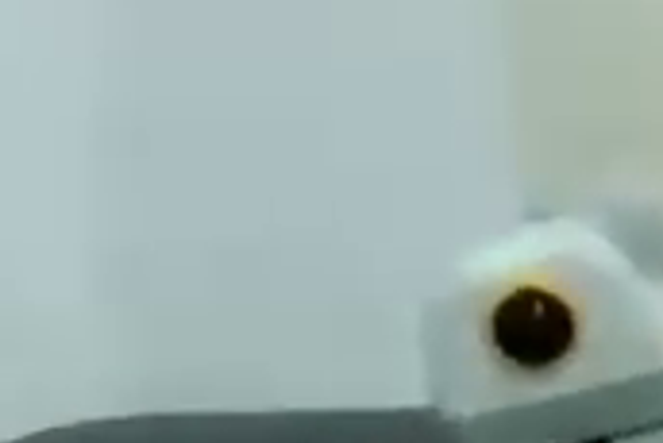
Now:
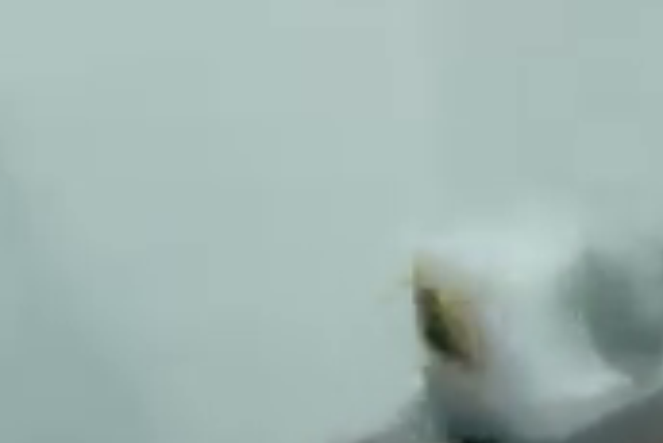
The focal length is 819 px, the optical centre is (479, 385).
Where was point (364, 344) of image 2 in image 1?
[12, 305]
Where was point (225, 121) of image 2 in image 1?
out of view
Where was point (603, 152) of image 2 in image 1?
[237, 79]
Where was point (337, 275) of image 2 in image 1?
out of view
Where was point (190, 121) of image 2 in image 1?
out of view
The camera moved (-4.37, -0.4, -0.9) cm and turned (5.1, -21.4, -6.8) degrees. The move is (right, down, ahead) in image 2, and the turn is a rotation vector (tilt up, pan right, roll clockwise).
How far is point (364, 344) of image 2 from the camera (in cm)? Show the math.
Same point in image 1: (12, 305)
Lens distortion: too large to triangulate
Depth by eye ≈ 89.4 cm
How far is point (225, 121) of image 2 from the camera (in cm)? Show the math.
Same point in image 1: out of view, so can't triangulate
Depth by eye ≈ 71.1 cm
